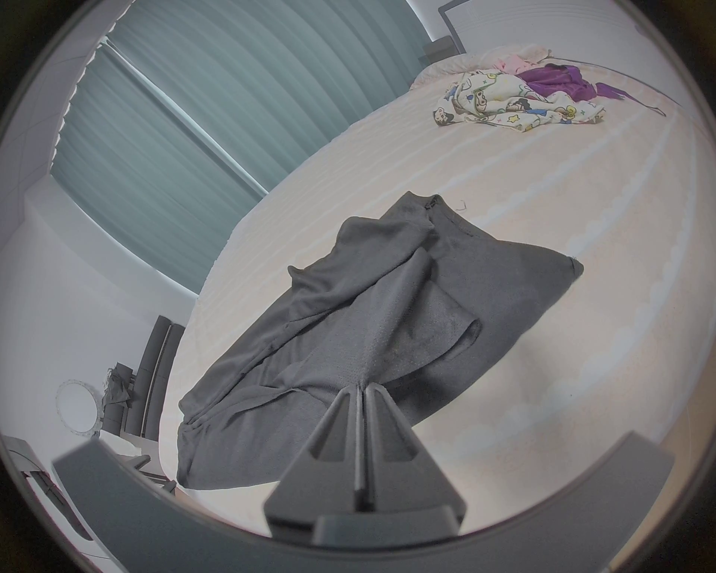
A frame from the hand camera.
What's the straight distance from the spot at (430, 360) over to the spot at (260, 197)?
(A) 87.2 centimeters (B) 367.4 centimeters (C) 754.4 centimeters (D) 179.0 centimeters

(D)

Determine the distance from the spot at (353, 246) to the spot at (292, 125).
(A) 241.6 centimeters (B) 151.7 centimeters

(B)

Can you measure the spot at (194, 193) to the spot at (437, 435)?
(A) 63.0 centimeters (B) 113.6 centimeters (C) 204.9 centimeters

(C)

